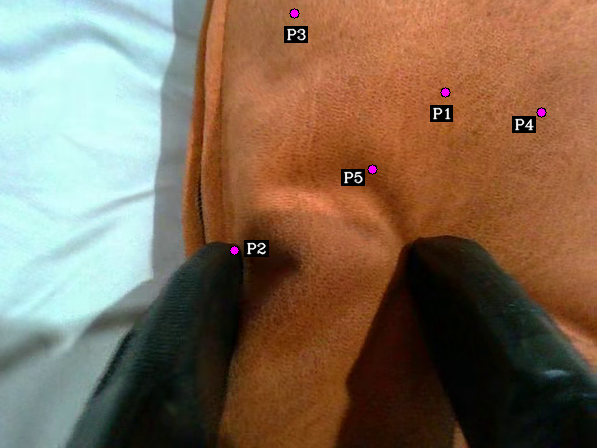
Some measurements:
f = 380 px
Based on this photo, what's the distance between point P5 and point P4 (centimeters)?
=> 4.4
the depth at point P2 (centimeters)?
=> 9.2
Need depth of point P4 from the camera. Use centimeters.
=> 9.3
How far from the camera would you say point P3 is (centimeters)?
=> 9.4
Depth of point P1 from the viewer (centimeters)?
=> 9.4
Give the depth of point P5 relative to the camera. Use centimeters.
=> 9.2
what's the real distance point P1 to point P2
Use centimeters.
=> 6.5
